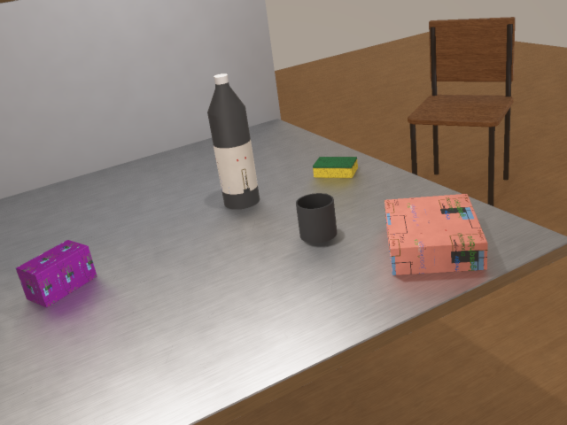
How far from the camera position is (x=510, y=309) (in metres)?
2.368

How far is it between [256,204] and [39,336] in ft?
1.937

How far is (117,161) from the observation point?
6.227ft

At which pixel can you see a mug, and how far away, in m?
(316, 220), 1.276 m

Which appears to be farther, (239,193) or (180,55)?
(180,55)

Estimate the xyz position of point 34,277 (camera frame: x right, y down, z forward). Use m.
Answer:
(-0.466, 0.122, 1.179)

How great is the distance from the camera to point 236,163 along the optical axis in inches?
57.06

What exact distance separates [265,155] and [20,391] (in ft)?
3.301

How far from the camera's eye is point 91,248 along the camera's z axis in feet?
4.628

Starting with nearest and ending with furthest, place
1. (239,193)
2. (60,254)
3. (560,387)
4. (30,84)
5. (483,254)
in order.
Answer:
(483,254), (60,254), (239,193), (30,84), (560,387)

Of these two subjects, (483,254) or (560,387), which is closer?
(483,254)

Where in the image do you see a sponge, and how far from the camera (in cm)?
[335,167], 158.3 cm

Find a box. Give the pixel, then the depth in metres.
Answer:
[434, 235], 1.149 metres

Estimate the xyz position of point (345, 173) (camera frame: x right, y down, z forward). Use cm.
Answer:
(15.4, -9.9, 158.1)

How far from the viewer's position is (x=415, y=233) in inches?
45.94

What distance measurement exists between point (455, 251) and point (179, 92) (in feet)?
3.636

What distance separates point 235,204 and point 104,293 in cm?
39.9

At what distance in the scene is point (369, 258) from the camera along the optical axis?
1.215m

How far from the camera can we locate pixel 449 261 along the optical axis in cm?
112.8

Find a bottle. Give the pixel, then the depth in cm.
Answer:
(232, 147), 143.2 cm

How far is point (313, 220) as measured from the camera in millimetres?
1277
